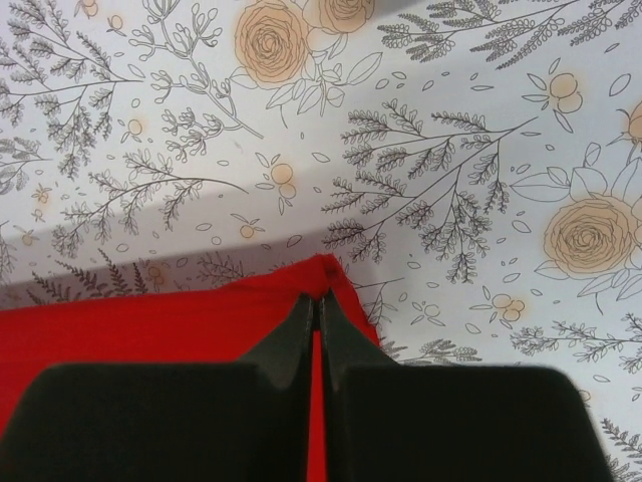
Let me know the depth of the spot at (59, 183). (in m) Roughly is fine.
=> 0.26 meters
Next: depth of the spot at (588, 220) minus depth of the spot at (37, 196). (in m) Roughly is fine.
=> -0.08 meters
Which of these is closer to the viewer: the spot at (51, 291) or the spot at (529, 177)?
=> the spot at (529, 177)
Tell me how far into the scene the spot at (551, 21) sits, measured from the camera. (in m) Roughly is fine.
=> 0.16 meters
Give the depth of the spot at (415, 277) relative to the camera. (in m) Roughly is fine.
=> 0.22 meters
